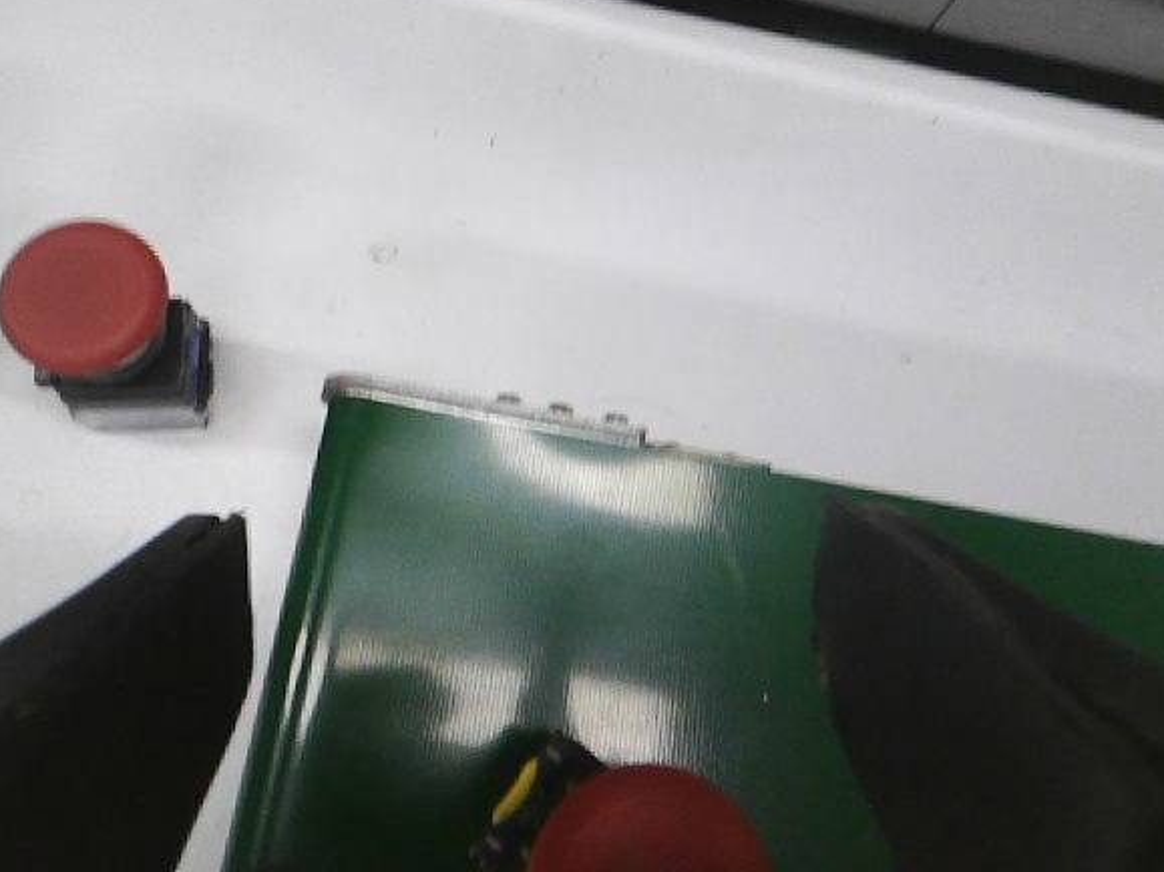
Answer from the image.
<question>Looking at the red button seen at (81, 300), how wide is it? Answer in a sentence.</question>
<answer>The true width of the red button seen at (81, 300) is 3.7 cm.</answer>
